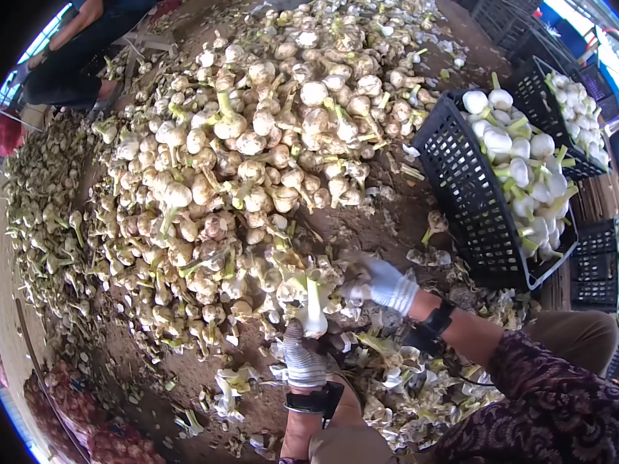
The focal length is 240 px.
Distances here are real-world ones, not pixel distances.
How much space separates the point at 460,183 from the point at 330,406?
20.91 inches

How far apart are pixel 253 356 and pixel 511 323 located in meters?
0.714

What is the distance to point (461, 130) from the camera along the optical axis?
0.368 metres

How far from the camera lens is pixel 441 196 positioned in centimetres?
53.9

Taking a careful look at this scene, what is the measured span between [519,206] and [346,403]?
53.7cm

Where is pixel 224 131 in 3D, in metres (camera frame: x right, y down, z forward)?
(-0.171, -0.199, 0.420)

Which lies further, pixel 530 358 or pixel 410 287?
pixel 410 287

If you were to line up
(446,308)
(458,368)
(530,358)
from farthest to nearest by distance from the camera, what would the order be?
(458,368)
(446,308)
(530,358)

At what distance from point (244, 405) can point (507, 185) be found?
78.8cm

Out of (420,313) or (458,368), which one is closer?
(420,313)

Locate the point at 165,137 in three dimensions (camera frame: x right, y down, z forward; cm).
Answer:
(-31.2, -20.4, 41.4)

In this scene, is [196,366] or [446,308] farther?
[196,366]

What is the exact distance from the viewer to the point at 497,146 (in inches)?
12.56

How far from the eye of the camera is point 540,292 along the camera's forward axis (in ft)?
1.562

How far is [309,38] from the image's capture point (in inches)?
17.90

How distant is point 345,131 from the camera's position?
0.480 meters

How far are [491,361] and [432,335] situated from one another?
11.4 centimetres

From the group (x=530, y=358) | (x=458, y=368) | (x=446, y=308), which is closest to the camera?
(x=530, y=358)

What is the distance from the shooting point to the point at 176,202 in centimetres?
42.4

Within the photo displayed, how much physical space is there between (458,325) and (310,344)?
0.775ft

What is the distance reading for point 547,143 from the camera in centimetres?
29.4

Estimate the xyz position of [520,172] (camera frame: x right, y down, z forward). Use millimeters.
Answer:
(374, -115, 293)

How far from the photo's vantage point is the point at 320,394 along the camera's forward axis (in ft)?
1.036
